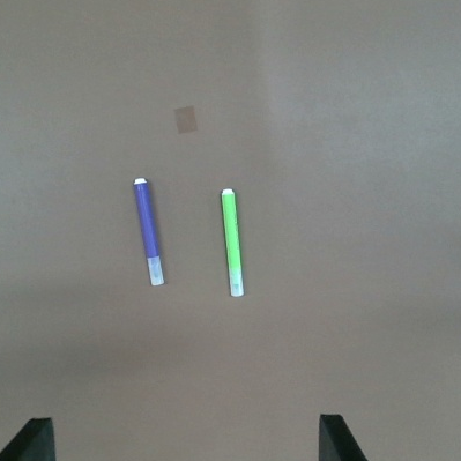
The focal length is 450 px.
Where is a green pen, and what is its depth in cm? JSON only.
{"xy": [233, 239], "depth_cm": 55.2}
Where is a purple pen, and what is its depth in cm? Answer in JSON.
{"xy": [148, 230], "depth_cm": 55.2}
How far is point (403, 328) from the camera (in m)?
0.575
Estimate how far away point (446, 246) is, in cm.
56.1
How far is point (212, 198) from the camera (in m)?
0.553
